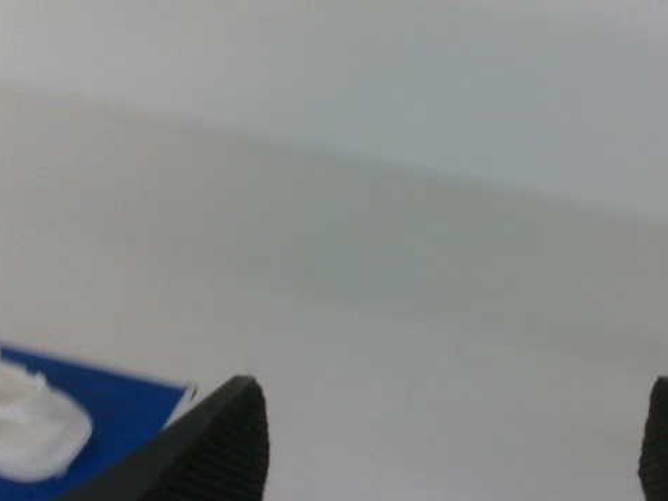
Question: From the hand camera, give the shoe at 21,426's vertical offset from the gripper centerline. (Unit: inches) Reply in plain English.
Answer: 5.5 inches down.

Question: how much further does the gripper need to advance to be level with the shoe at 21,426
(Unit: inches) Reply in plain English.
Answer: 7.5 inches forward.

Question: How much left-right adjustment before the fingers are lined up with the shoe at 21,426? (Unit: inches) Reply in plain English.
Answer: Something like 9.0 inches to the left.

